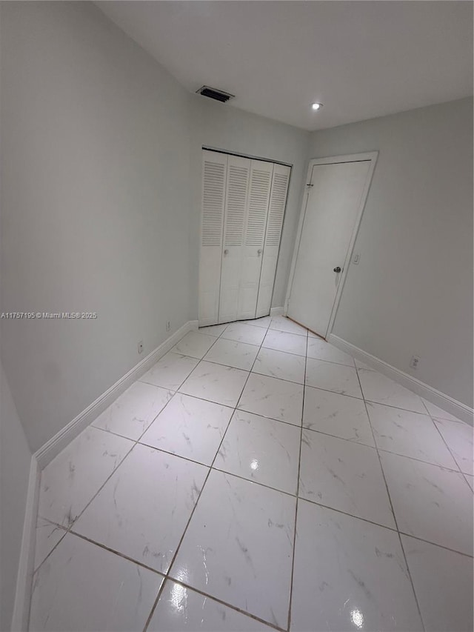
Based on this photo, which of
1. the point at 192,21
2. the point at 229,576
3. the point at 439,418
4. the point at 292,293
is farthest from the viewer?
the point at 292,293

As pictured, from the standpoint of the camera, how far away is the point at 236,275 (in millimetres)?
3098

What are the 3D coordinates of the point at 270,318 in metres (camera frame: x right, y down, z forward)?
(0.52, 0.03, 3.63)

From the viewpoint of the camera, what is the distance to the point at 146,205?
1878 mm

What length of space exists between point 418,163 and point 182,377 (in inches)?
110

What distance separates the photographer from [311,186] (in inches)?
116

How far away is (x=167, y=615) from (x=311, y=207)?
138 inches

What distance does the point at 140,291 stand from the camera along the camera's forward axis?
79.4 inches

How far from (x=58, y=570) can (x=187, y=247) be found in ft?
8.12

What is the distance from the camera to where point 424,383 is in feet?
7.17

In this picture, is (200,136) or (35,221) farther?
(200,136)

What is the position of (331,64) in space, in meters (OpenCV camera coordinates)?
(0.61, -1.62, 1.53)

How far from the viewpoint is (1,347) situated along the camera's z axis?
1035 mm

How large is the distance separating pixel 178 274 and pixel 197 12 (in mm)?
1803

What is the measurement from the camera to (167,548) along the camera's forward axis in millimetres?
1108

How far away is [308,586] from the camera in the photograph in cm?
102

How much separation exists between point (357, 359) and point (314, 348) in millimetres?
482

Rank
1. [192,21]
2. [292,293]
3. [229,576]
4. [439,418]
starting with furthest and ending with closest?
[292,293] → [439,418] → [192,21] → [229,576]

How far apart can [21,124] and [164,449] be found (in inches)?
72.2

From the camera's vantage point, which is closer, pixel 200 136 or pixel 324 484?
pixel 324 484

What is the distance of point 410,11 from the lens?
1.11 m

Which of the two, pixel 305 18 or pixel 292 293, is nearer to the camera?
pixel 305 18

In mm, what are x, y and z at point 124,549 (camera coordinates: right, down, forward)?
(-518, 1076, 1093)
